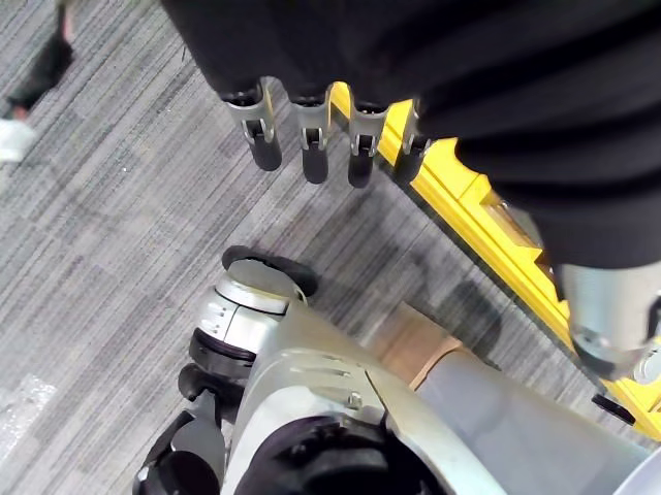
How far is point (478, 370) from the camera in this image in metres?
0.465

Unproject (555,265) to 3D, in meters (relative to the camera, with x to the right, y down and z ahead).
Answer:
(0.053, 0.000, 0.079)

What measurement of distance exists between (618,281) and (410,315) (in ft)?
1.891

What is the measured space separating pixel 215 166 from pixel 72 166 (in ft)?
0.735

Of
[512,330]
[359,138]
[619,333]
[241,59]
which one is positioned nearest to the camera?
[241,59]

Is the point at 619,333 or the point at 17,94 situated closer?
the point at 619,333

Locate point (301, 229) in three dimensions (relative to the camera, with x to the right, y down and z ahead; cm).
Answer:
(-7.1, -7.1, 61.7)

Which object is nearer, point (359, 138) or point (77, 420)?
point (359, 138)

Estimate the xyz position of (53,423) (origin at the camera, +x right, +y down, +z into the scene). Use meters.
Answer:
(-0.516, 0.286, 0.582)

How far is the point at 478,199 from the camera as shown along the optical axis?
414 mm

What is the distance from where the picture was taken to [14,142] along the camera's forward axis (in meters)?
0.511

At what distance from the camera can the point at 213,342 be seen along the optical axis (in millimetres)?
316

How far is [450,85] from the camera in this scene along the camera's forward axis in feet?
0.185

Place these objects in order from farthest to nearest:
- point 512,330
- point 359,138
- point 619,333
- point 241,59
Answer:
point 512,330 → point 359,138 → point 619,333 → point 241,59

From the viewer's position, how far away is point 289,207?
60.7cm

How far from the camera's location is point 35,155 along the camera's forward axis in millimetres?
519

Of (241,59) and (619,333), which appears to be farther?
(619,333)

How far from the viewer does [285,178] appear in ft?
1.953

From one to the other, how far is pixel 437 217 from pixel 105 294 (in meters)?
0.632

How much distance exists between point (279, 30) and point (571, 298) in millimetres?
99

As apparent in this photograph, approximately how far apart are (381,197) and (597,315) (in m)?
0.555

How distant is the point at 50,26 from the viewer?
50.1 centimetres

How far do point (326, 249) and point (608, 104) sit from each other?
59.2 cm
